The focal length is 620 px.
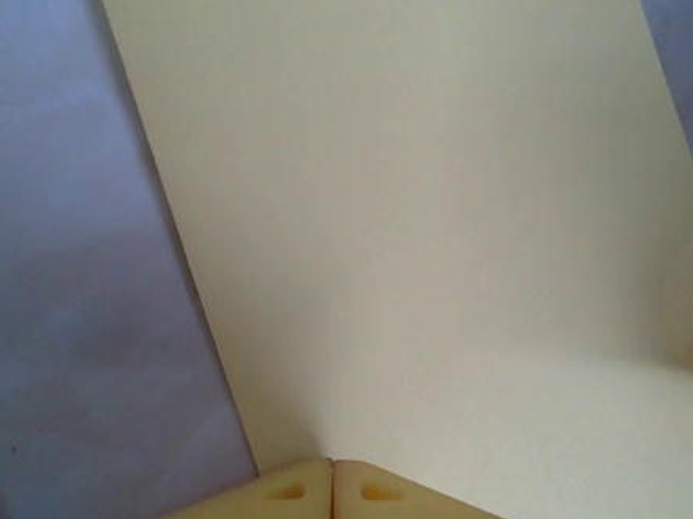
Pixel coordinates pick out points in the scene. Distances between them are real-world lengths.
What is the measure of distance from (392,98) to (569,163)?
0.153ft

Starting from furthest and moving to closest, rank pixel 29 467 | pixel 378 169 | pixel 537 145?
pixel 537 145
pixel 378 169
pixel 29 467

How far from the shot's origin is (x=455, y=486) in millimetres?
112

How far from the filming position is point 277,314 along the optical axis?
0.088 m

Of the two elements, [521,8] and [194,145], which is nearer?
[194,145]

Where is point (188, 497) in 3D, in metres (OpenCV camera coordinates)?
(-0.021, 0.032, 0.082)

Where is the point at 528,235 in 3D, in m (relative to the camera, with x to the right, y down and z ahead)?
(0.034, -0.004, 0.119)

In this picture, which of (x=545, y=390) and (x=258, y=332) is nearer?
(x=258, y=332)

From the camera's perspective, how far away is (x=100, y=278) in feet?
0.239

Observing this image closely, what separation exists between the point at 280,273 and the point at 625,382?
94mm

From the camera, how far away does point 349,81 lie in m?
0.092

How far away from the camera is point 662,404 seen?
0.151m

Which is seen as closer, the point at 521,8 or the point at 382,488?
the point at 382,488

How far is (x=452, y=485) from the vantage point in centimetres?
11.2

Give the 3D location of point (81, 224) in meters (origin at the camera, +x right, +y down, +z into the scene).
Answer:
(-0.031, -0.004, 0.071)

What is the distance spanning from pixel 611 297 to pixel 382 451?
0.066 metres

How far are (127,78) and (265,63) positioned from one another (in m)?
0.019

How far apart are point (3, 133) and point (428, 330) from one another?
0.229ft

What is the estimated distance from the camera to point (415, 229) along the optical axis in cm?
10.2

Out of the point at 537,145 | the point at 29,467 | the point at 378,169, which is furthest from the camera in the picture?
the point at 537,145

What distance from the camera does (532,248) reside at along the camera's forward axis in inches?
4.72

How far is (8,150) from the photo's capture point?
0.217 feet
